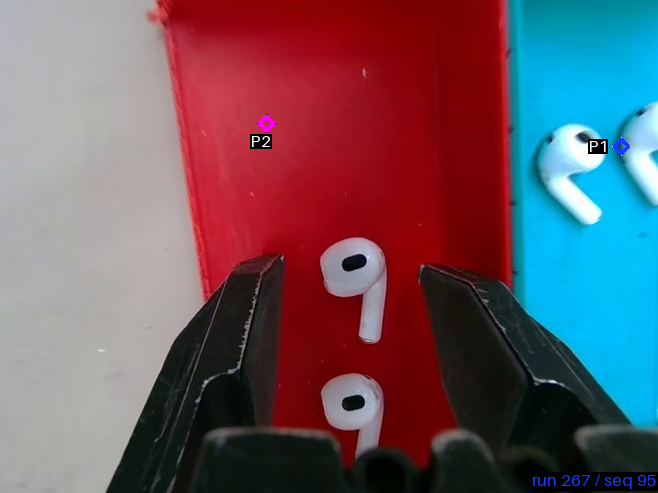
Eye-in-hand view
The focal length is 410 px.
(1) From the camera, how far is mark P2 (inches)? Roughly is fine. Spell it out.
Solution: four inches
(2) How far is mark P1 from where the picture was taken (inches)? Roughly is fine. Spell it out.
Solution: five inches
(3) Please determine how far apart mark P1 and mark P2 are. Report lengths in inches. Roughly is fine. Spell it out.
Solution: four inches
